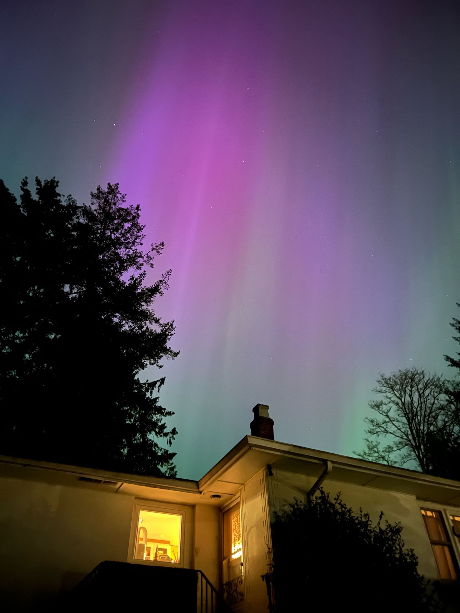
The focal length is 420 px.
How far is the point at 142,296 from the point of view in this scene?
21422mm

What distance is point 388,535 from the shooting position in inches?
397

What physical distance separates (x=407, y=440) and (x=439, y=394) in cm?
320

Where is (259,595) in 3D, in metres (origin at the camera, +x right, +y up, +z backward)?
(0.62, -6.08, -8.82)

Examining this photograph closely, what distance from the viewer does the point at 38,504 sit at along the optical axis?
951 centimetres

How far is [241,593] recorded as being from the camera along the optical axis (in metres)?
9.47

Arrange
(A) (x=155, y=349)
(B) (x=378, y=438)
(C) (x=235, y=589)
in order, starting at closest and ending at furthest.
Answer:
(C) (x=235, y=589)
(A) (x=155, y=349)
(B) (x=378, y=438)

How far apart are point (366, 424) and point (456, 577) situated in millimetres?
14620

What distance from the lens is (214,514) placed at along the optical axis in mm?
11375

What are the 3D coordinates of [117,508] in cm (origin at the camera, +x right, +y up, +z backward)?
(-276, -498, -1031)

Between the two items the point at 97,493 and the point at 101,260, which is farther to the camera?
the point at 101,260

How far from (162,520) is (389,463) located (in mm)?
18261

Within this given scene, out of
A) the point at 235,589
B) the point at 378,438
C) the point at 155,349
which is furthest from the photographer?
the point at 378,438

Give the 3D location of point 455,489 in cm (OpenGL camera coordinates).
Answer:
(610, -497, -1134)

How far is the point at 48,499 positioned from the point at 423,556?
9.26 m

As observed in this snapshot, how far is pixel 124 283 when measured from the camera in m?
21.5

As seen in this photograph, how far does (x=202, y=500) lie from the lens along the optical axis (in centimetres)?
1117

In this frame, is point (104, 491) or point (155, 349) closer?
point (104, 491)

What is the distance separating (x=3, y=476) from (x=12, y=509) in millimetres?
768

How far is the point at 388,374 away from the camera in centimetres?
2500

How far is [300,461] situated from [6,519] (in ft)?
21.6

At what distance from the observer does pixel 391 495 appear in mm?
11172

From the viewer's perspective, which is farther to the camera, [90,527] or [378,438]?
[378,438]
